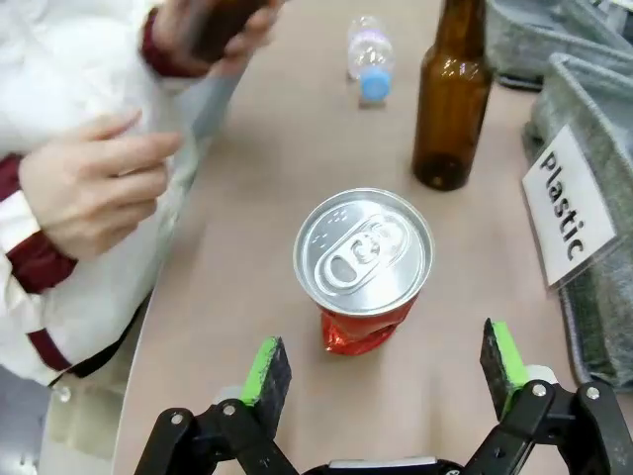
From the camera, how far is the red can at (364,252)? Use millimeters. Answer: 129 mm
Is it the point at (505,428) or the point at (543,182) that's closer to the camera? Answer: The point at (505,428)
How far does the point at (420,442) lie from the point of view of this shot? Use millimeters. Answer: 191 mm
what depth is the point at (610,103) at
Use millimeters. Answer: 270 mm
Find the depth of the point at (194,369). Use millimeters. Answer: 235 mm
